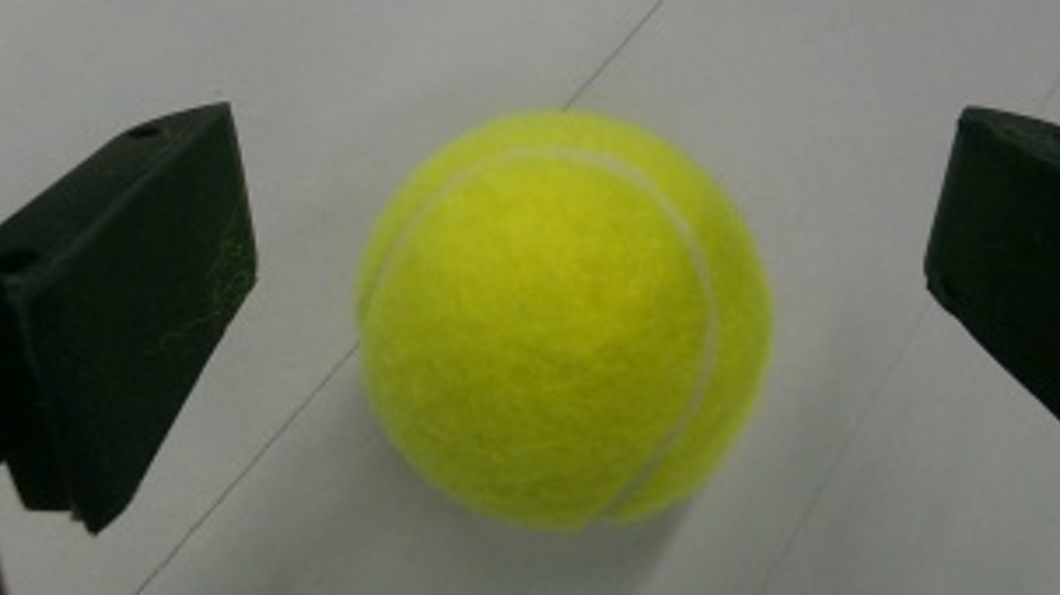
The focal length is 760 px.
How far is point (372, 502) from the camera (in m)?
0.14
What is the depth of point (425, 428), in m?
0.10
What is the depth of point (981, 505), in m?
0.16
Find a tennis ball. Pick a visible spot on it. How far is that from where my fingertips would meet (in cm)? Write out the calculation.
Where the fingertips would meet: pixel (575, 173), depth ≈ 10.8 cm
Tennis ball: pixel (564, 292), depth ≈ 9.6 cm
Forward = object depth − fingertip depth = 9.6 − 10.8 = -1.2 cm
Right of the fingertips ≈ -0.2 cm
Down from the fingertips ≈ 1.5 cm
Distance = √(forward² + right² + down²) = √((-1.2)² + (-0.2)² + 1.5²) = 1.9 cm
